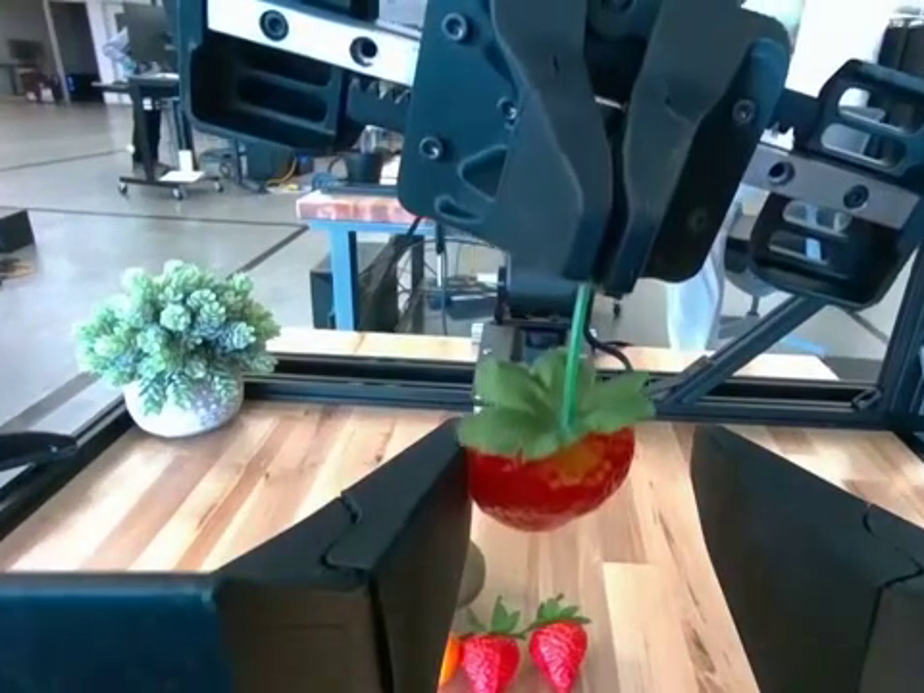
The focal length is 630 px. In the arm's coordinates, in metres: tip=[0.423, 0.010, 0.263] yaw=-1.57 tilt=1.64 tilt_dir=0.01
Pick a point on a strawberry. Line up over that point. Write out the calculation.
Strawberry: at (551, 462)
Spot straight below the gripper: (586, 459)
Error right in the picture: about -0.006 m
Error up in the picture: about -0.006 m
Picture right, in the arm's axes = (cos(yaw), sin(yaw)) = (cos(-1.57), sin(-1.57)) = (0.001, -1.000)
Picture up, in the arm's axes = (-sin(yaw), cos(yaw)) = (1.000, 0.001)
Move = error right * picture right + error up * picture up = -0.006 * (0.001, -1.000) + (-0.006) * (1.000, 0.001) = (-0.006, 0.006) m
Goal = tip + move = (0.423, 0.010) + (-0.006, 0.006) = (0.417, 0.016) m
Distance to move = sqrt((-0.006)^2 + 0.006^2) = 0.008 m
Lined up already (within 0.02 m)? 0.008 < 0.02, so yes
